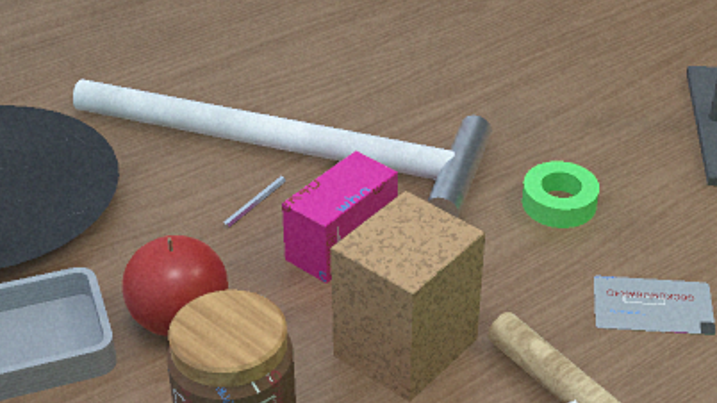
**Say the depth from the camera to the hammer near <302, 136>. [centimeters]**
105.2

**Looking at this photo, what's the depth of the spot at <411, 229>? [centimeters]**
84.6

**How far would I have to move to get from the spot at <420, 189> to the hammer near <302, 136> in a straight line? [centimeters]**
10.3

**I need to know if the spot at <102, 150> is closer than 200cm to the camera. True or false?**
True

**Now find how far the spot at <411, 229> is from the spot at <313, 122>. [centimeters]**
27.9

